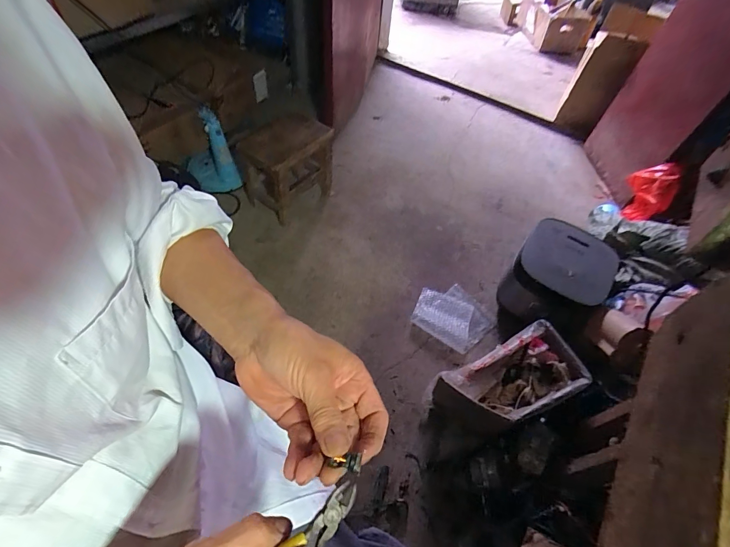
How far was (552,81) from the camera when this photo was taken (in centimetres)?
225.8

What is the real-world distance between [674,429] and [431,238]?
1.077m

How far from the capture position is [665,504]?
284 millimetres

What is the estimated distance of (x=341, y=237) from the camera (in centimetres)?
129.0

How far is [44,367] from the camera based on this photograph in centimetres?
19.9

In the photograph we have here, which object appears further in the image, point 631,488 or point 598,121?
point 598,121

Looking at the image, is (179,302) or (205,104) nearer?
(179,302)

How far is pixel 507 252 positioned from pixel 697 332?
0.989 metres

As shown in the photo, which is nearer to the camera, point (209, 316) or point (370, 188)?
point (209, 316)

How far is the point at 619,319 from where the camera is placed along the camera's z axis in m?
0.936

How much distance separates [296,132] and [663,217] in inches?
53.73

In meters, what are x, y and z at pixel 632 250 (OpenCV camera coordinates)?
(0.843, -0.073, 1.167)

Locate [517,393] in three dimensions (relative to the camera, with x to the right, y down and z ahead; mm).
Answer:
(377, 298, 915)

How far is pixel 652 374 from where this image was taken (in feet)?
1.355

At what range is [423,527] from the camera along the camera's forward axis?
2.756 feet

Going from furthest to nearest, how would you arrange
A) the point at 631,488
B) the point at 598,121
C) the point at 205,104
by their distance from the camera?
the point at 598,121 → the point at 205,104 → the point at 631,488

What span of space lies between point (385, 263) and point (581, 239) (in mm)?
591

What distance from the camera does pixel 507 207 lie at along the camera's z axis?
1.493m

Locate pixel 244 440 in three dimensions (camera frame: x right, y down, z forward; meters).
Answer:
(-0.140, 0.195, 0.430)

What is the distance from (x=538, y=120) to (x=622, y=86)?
374mm

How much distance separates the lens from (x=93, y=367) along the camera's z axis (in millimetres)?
229

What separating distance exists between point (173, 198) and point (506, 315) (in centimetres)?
103.2

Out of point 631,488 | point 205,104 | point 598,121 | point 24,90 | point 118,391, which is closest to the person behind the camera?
point 24,90
